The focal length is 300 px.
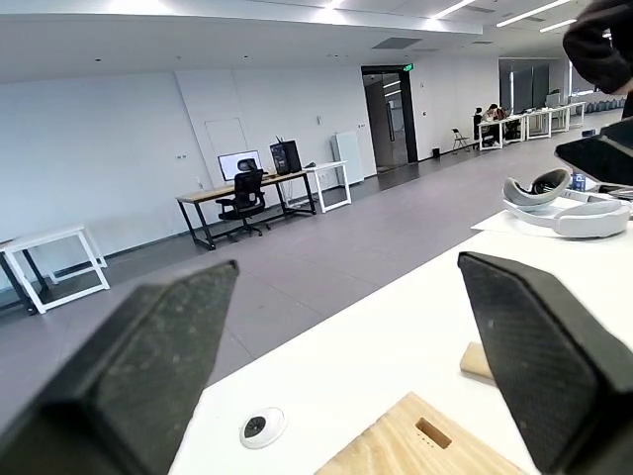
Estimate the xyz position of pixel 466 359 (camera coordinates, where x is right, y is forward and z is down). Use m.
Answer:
(0.174, 0.369, 0.132)

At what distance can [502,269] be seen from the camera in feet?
0.242

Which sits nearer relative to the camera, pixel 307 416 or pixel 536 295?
pixel 536 295

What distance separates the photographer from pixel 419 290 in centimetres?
56.6

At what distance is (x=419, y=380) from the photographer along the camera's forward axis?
0.369 m

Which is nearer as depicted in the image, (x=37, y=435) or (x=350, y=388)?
(x=37, y=435)

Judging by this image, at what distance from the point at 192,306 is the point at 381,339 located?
0.419 metres

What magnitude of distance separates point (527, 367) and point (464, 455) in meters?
0.212

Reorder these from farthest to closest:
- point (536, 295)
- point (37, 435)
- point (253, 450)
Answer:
point (253, 450), point (536, 295), point (37, 435)

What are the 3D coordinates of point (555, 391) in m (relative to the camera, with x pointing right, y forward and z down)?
(0.043, 0.056, 0.026)

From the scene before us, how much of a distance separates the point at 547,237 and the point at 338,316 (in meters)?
0.514

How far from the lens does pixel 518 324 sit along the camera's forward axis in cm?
6.7

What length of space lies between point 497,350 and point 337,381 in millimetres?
351

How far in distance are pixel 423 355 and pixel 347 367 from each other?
105 millimetres

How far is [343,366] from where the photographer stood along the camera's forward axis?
41.8cm

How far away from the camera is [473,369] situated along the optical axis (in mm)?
348

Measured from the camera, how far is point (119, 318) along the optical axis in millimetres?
57

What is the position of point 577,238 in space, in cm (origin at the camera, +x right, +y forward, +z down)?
(53.4, 63.4, -2.8)

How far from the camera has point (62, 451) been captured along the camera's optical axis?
0.044m

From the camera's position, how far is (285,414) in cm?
36.1

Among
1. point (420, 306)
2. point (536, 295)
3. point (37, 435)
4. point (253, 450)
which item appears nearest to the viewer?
point (37, 435)

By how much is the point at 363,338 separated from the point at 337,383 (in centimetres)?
9.1

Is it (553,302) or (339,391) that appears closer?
(553,302)
